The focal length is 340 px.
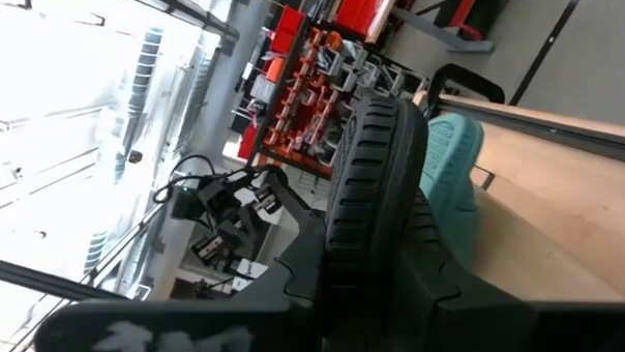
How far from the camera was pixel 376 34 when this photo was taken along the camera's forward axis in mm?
2143

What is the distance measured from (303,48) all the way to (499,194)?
1.962 m

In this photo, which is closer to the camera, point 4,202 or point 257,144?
point 257,144

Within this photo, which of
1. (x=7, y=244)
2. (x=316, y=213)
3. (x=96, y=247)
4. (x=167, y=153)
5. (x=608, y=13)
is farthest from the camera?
(x=167, y=153)

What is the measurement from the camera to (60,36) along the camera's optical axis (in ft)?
9.553

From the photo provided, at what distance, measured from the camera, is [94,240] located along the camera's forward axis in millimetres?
4565

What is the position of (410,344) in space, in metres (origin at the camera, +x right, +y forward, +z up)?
(0.021, 0.069, -0.035)

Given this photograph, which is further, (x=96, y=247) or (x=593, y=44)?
(x=96, y=247)

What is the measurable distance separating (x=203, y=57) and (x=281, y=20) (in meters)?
3.171

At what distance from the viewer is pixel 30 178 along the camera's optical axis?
10.791 ft

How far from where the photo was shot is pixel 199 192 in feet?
2.044

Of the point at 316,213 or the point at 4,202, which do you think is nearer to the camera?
the point at 316,213

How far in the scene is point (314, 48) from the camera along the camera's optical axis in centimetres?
216.6

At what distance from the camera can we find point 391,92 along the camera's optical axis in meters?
2.233

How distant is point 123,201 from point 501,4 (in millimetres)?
5167

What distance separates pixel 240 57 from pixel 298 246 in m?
5.187

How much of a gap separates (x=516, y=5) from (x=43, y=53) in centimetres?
366.3

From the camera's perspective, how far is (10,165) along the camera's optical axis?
2.951m

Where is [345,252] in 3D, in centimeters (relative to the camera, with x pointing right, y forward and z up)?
(0.8, 8.5, -1.9)

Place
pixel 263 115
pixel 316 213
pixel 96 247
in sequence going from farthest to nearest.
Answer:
1. pixel 96 247
2. pixel 263 115
3. pixel 316 213

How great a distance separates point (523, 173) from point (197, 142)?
541.1 cm

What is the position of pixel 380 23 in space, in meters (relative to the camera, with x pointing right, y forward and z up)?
(0.435, 2.114, 0.979)

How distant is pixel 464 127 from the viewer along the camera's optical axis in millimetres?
212
